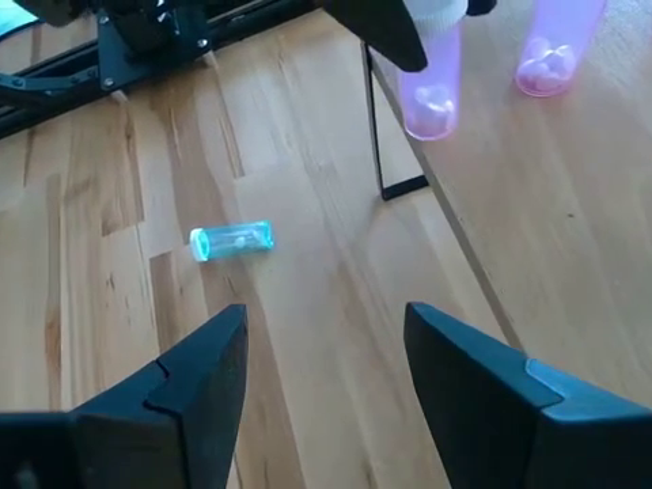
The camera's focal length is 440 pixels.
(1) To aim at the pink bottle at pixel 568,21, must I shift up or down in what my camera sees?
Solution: up
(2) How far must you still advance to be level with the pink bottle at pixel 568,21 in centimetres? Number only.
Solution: 10.2
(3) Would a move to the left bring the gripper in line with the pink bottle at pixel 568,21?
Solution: no
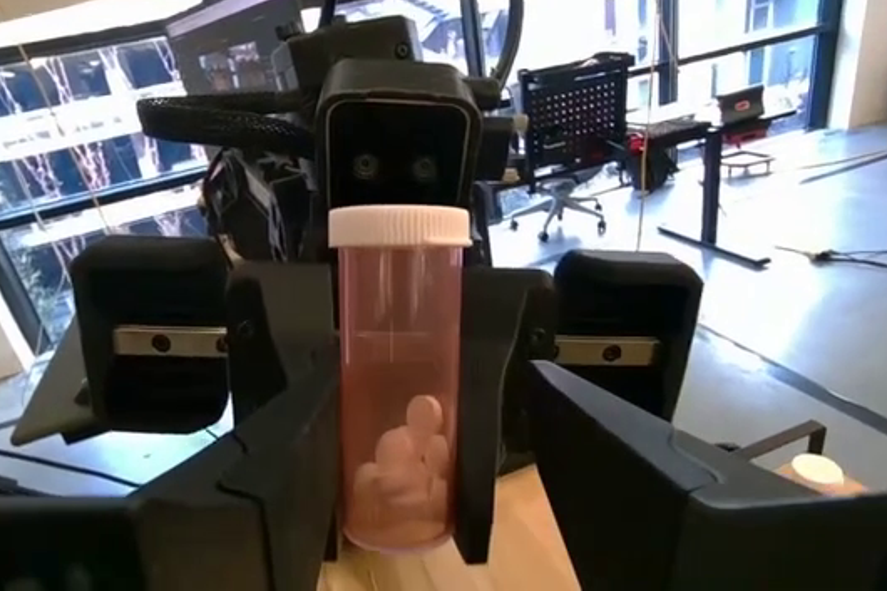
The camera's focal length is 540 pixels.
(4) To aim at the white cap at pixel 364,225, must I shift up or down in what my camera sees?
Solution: up
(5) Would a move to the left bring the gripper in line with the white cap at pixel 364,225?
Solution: yes
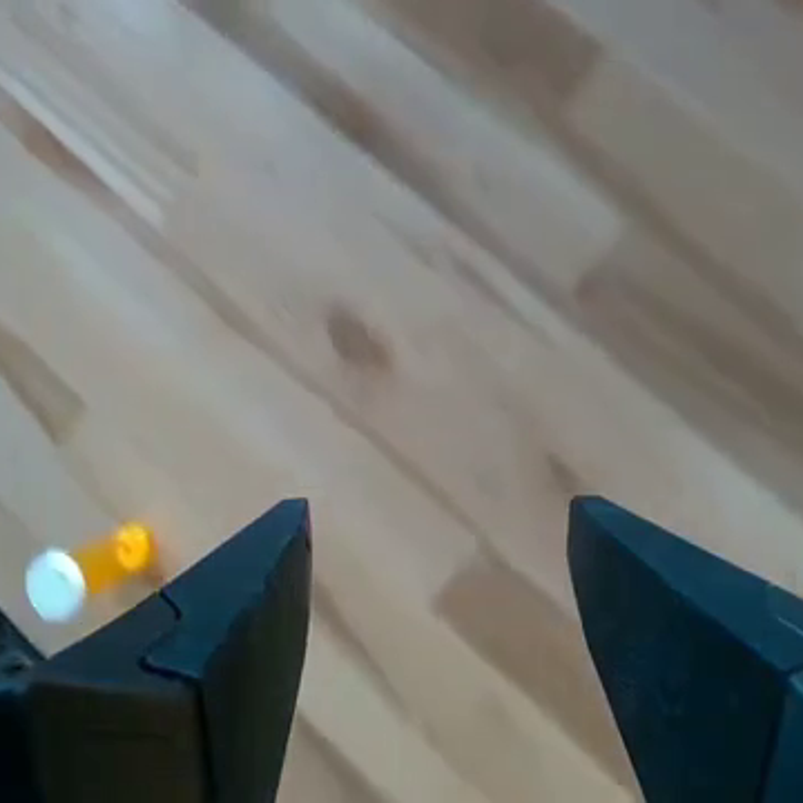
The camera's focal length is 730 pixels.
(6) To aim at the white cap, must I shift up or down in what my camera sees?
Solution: down
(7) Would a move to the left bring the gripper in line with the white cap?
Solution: yes
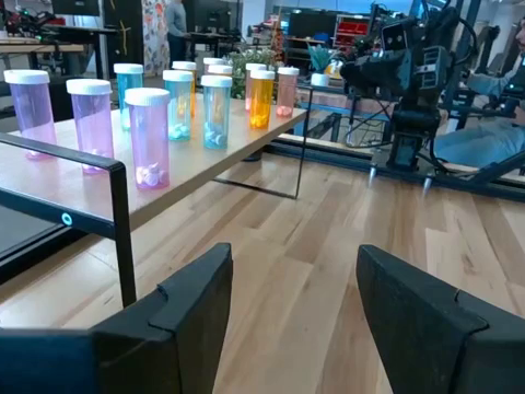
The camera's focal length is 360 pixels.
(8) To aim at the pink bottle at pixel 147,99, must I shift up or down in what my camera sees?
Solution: up
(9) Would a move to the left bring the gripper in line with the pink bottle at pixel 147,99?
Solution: yes
